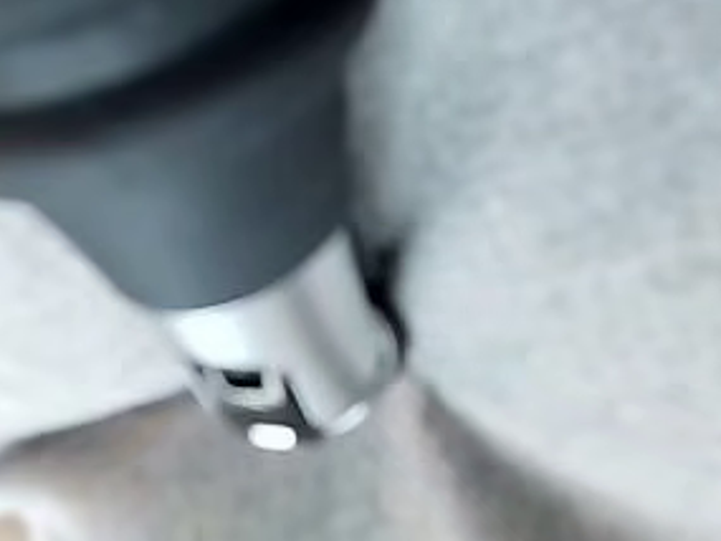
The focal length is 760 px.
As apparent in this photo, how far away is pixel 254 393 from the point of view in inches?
2.97

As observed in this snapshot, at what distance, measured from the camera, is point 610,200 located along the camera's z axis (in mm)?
69

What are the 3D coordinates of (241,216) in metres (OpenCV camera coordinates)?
(-0.010, -0.005, 0.063)

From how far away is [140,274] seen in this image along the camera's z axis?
2.54 inches

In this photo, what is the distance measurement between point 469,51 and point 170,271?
33 millimetres

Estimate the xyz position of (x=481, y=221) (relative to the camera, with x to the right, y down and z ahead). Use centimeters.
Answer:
(1.2, -0.5, 7.3)

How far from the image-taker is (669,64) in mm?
64

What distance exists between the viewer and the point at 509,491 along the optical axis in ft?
0.267

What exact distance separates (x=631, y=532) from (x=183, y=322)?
0.160ft

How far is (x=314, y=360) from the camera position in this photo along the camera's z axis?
0.074m

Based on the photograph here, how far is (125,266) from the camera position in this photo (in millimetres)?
64

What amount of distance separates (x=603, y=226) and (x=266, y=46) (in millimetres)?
34

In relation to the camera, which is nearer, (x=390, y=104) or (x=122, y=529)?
(x=390, y=104)

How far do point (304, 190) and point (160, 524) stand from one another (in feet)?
0.164

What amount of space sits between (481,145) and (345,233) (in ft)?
0.050

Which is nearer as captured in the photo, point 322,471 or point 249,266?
point 249,266

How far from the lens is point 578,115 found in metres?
0.067

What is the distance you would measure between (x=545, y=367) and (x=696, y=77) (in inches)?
1.20

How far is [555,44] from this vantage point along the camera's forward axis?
0.066 m

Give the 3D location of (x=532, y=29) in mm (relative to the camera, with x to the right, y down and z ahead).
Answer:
(15, -21, 66)

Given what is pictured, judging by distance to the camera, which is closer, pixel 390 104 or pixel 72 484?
pixel 390 104
